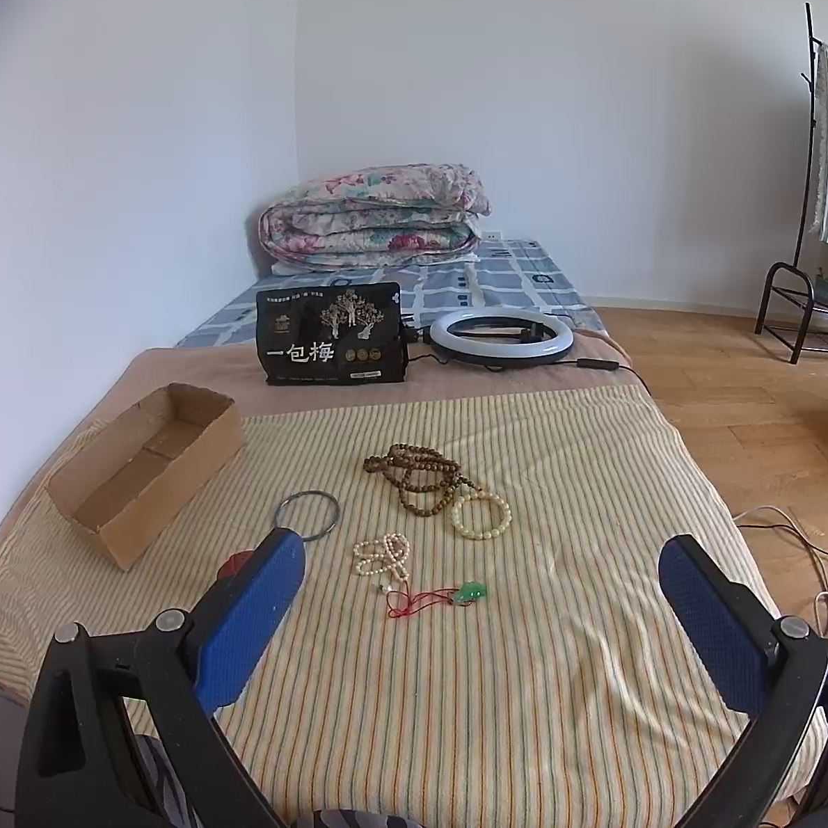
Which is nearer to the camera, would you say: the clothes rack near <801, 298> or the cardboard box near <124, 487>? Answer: The nearer one is the cardboard box.
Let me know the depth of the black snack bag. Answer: Around 61.1 cm.
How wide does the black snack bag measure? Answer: I'd put it at 14.8 cm.
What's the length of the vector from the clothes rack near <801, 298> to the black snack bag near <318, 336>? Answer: Approximately 192.7 cm.
